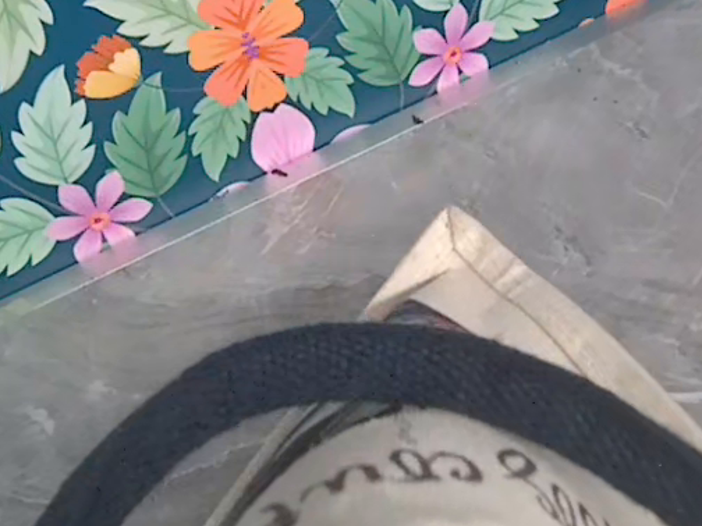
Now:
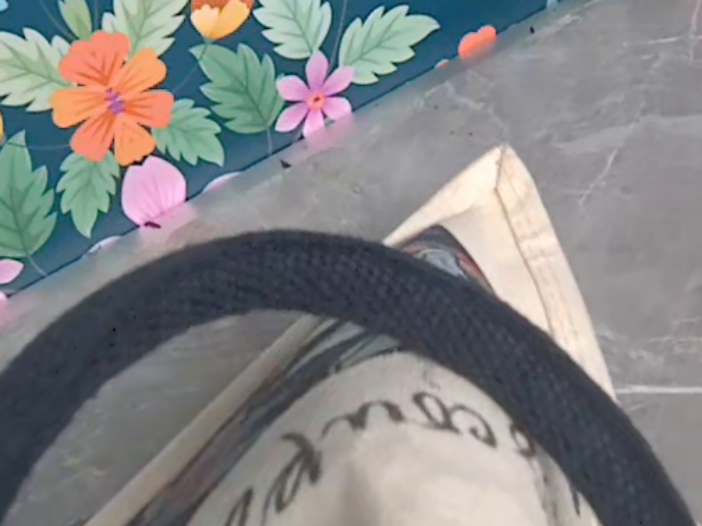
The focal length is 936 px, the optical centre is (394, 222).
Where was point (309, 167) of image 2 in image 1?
[442, 125]
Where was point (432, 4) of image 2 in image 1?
out of view
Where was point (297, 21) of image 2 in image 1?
out of view
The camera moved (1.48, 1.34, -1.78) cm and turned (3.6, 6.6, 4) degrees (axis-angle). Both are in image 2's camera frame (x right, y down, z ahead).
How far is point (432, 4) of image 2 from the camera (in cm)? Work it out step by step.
In image 1: out of view, so can't triangulate
Estimated depth ~ 63.7 cm
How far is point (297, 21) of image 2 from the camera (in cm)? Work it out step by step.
In image 1: out of view, so can't triangulate
Estimated depth ~ 59.1 cm
